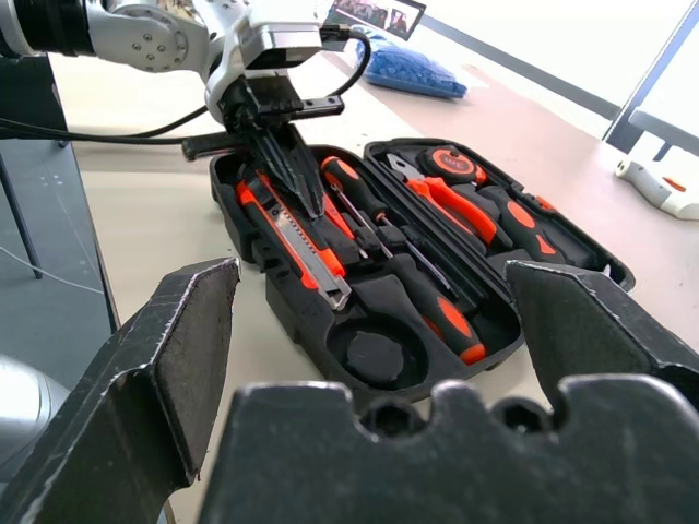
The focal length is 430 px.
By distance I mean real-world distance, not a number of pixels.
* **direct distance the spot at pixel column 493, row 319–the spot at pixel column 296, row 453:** 26.5 centimetres.
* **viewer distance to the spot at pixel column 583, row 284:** 7.4 centimetres.
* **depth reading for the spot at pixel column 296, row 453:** 4.5 centimetres.
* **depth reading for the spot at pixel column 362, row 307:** 26.8 centimetres.
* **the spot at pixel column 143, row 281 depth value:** 26.5 centimetres.
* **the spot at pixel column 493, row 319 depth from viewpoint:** 28.7 centimetres.
